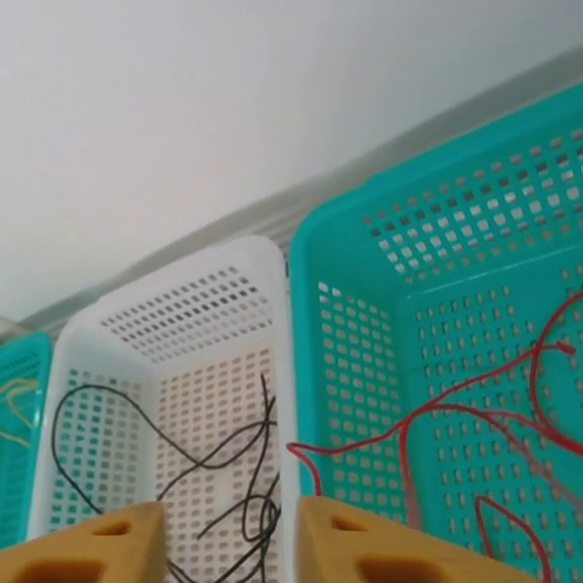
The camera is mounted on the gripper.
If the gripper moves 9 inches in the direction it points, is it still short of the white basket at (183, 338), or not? Yes.
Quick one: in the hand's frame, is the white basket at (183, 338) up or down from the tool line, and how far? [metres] Down 0.172 metres.
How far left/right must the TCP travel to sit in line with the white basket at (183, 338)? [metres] Left 0.048 metres.
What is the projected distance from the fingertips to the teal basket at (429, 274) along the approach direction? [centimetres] Around 31.1 centimetres.
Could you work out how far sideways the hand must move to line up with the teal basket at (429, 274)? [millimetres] Right 145 millimetres.
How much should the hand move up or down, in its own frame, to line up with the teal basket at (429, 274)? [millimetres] Down 74 millimetres.
